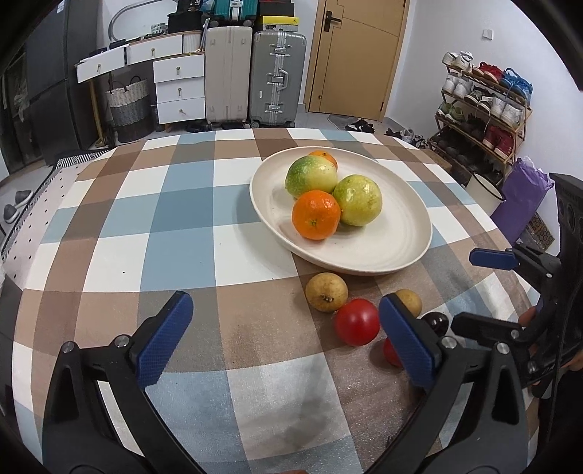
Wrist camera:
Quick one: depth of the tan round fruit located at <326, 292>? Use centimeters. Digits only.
16.4
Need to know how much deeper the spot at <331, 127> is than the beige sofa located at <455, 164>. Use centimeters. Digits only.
not in the image
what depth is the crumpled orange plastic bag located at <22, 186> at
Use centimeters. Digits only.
not in view
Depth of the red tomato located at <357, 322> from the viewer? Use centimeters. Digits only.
14.7
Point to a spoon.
not in this picture
